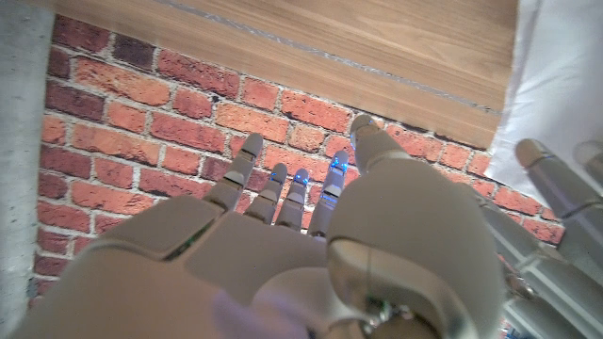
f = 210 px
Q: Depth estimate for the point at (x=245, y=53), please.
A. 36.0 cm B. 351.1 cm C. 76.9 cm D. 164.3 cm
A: A.
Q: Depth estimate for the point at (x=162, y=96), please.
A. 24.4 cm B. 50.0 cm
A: B.
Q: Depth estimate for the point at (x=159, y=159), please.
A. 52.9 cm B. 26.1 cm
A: A.
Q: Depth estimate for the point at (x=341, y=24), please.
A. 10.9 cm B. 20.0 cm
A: B.
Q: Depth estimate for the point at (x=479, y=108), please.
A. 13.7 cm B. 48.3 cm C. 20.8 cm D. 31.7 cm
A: D.
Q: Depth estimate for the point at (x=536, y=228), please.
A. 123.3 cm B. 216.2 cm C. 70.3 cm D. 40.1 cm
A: C.
